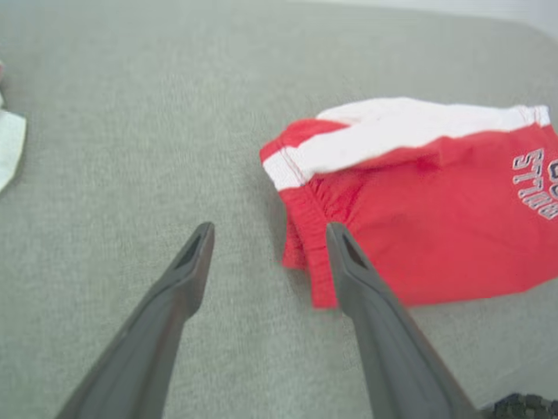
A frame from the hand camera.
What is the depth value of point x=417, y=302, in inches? 7.3 inches.
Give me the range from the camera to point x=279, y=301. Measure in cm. 17.3 centimetres.
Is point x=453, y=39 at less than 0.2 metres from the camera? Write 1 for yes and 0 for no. 0
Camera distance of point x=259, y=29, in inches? 11.3 inches.
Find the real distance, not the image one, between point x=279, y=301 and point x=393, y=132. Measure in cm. 14.2 centimetres.
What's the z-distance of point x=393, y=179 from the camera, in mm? 205 millimetres.
